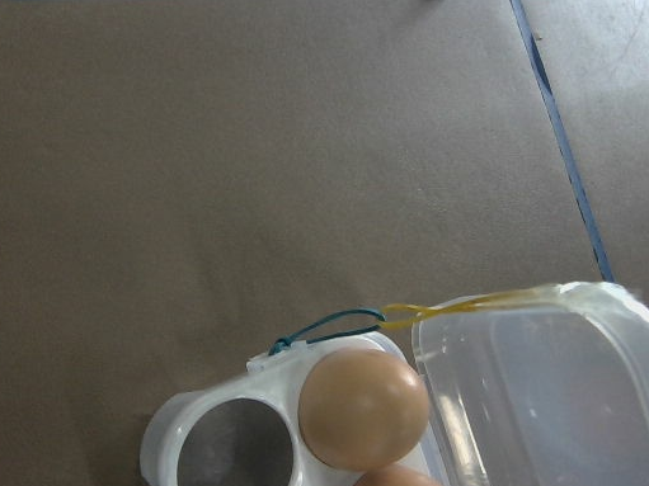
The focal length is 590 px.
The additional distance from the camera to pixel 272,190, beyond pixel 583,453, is 1.4 in.
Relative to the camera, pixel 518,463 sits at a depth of 9.3 in.
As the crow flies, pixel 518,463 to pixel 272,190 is 5.9 in.
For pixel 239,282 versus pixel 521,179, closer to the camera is pixel 239,282.
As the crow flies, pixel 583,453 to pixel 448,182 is 5.8 in.
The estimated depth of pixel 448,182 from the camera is 12.3 in.
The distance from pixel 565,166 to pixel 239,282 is 9.2 in.
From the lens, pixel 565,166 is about 14.5 in away.
